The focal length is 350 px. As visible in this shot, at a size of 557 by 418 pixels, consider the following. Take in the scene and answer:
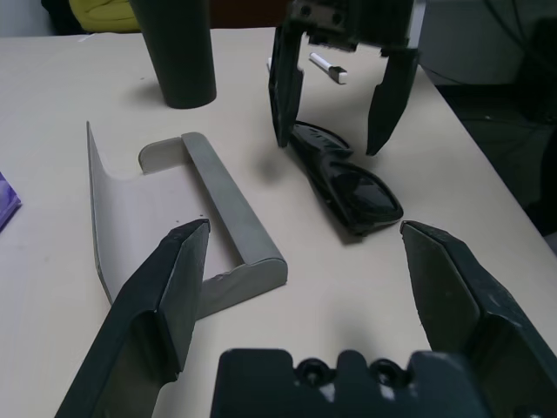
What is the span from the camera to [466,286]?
0.082 meters

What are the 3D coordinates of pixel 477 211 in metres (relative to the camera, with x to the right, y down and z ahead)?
(0.128, 0.001, 0.221)

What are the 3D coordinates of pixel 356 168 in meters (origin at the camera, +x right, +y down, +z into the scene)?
(0.055, -0.029, 0.246)

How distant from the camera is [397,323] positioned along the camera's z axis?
0.165 m

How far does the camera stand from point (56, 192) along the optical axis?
27.0 centimetres

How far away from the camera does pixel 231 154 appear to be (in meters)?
0.298

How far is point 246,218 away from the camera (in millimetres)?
198

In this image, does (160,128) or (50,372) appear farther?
(160,128)

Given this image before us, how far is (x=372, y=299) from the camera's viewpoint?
176 mm

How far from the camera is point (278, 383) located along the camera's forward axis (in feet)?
0.185

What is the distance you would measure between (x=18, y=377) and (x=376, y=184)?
0.224 meters

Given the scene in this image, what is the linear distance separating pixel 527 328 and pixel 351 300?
110 mm

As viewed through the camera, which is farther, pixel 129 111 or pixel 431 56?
pixel 431 56

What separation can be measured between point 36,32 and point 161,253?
2366 mm

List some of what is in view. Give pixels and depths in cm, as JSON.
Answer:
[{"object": "pen", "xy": [328, 68], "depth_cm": 43.6}]

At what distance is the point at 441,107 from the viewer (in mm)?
340

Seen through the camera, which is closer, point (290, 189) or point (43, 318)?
point (43, 318)

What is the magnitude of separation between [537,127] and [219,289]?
220.6 cm
